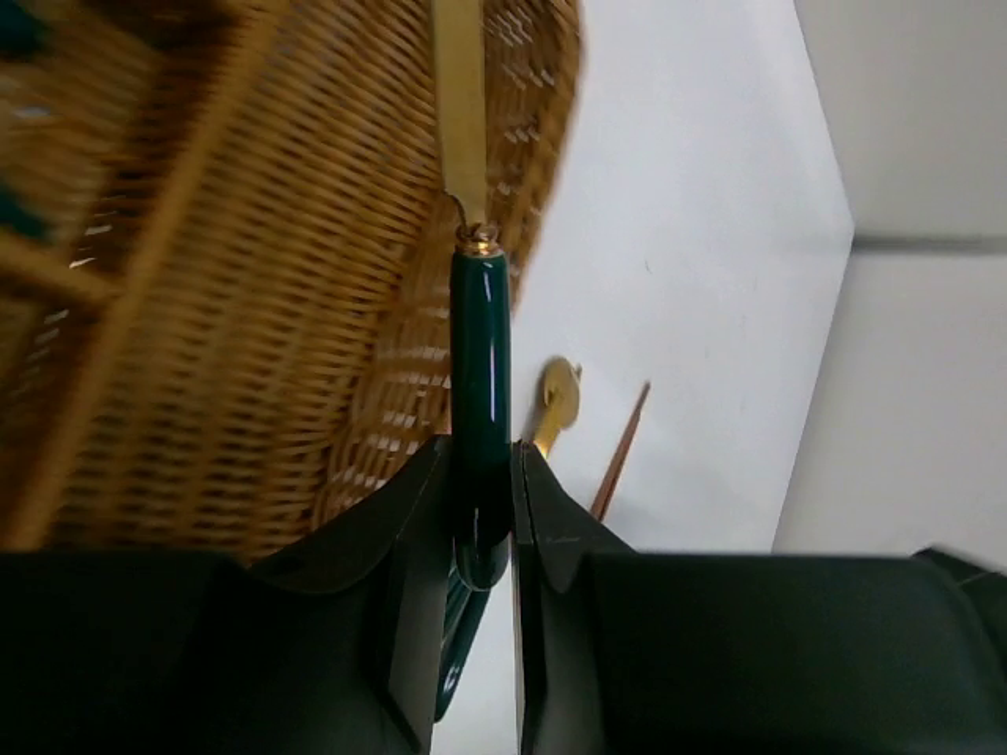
**need width of the teal handle at 480,287
No need to be exact.**
Approx. 11 mm.

**How far from the camera would you say the teal handle at 480,287 is? No need to be exact.**
Approx. 114 mm.

**distance camera the woven wicker tray
No need to be exact.**
Approx. 225 mm.

